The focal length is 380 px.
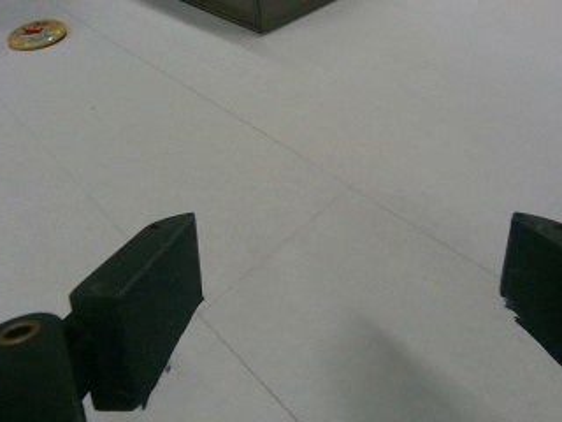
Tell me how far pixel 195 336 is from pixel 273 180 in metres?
0.086

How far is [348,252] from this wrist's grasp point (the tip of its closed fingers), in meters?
0.055

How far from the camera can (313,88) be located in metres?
0.248

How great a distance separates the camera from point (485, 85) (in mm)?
236

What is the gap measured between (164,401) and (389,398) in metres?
0.077

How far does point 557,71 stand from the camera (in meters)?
0.241

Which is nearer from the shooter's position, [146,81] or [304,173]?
[304,173]

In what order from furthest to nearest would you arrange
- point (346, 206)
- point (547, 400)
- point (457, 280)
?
point (346, 206) → point (457, 280) → point (547, 400)

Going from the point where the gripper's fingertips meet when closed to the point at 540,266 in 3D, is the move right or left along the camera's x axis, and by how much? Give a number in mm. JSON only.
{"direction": "right", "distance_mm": 37}

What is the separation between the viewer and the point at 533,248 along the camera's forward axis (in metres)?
0.079

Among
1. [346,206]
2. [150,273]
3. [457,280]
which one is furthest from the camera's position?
[346,206]

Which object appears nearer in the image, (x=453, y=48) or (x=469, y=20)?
(x=453, y=48)

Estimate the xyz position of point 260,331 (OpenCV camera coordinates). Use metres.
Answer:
(-0.007, 0.046, 0.146)

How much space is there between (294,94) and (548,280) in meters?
0.199

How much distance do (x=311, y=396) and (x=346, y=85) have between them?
191 mm

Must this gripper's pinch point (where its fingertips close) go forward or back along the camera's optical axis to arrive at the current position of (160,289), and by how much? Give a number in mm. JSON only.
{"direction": "back", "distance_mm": 33}

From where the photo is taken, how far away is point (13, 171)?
0.725 ft

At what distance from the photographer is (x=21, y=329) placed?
0.215 ft

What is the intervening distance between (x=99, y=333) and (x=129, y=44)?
299 millimetres

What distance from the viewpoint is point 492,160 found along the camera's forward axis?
0.633ft

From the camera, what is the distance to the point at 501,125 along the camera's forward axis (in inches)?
8.27

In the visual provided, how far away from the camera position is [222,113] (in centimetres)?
23.9

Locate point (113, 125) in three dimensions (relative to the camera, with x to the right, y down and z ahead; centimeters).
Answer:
(-10.1, -5.2, 24.0)

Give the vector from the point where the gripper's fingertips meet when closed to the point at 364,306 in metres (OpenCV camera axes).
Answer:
(0.014, 0.029, 0.037)

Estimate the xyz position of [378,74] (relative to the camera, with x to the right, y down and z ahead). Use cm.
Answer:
(6.6, -9.2, 25.4)
